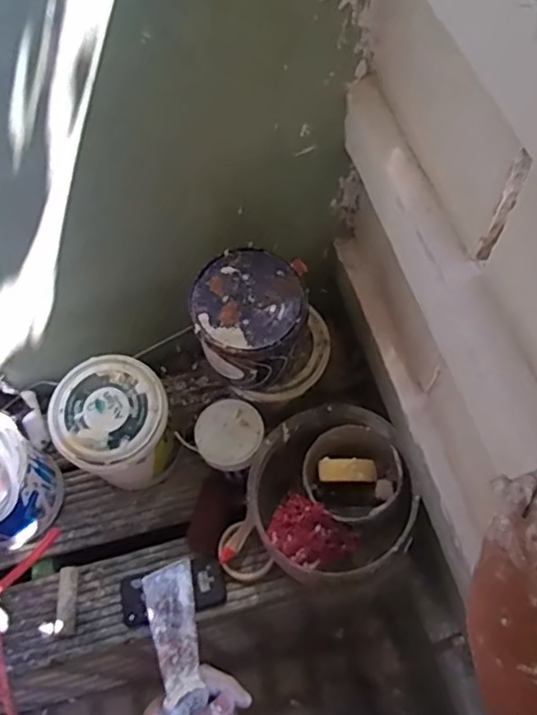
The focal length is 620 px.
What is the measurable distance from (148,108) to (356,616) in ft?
3.883

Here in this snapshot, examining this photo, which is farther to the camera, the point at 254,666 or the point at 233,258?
the point at 254,666

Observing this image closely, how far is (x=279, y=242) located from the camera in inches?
38.02

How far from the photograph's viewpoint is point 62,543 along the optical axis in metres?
1.045

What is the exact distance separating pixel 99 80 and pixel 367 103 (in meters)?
0.308

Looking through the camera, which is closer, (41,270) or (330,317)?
(41,270)

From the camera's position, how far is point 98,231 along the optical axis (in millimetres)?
868

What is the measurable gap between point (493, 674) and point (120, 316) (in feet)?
2.638

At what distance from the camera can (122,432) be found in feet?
3.051

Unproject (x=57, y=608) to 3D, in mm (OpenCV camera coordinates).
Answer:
(-328, 390, 958)

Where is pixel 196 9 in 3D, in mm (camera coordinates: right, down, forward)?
(-72, -352, 638)

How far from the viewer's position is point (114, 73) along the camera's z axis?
0.672 meters

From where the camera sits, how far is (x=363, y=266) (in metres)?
0.967

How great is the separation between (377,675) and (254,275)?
1.027m

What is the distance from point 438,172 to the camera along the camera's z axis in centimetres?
65.6

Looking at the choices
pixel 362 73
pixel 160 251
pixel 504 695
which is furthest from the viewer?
pixel 160 251

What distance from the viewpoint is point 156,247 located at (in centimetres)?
91.0

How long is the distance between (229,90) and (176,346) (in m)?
0.527

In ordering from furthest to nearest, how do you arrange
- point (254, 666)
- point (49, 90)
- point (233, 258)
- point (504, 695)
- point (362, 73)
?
point (254, 666)
point (233, 258)
point (362, 73)
point (49, 90)
point (504, 695)

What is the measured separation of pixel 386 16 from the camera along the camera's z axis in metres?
0.681

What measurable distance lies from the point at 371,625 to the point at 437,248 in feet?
3.621

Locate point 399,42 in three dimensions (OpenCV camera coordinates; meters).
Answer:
(0.140, -0.337, 0.672)
